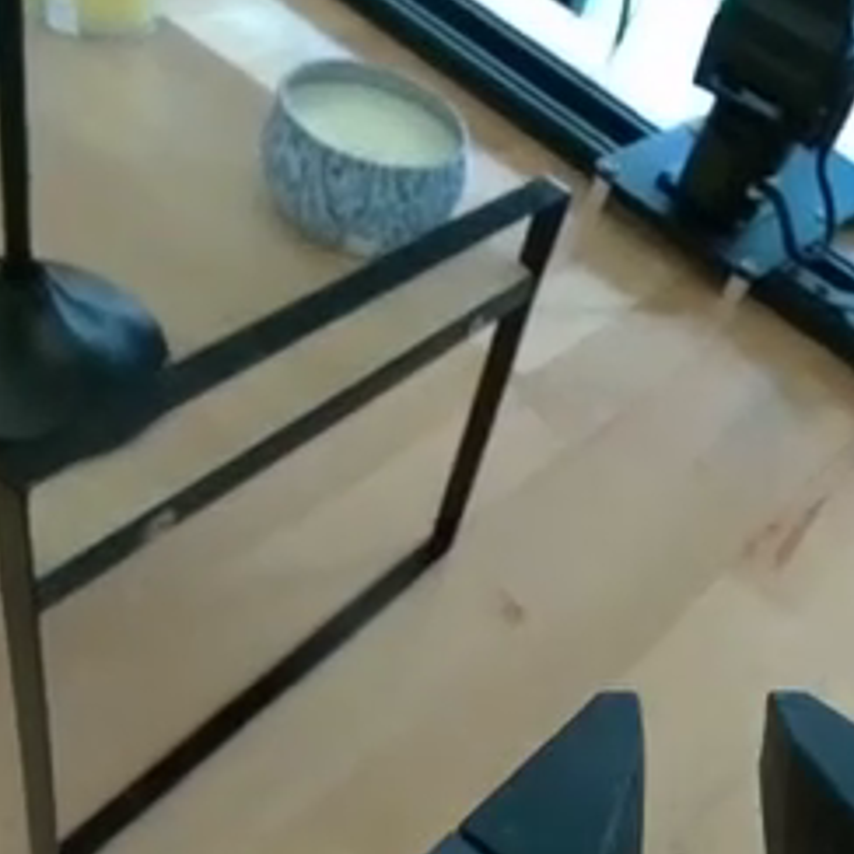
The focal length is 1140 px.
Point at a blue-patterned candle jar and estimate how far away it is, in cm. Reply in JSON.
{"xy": [365, 145], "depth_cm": 33.8}
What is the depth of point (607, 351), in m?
0.612
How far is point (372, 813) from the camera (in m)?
0.396
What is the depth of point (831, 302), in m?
0.676
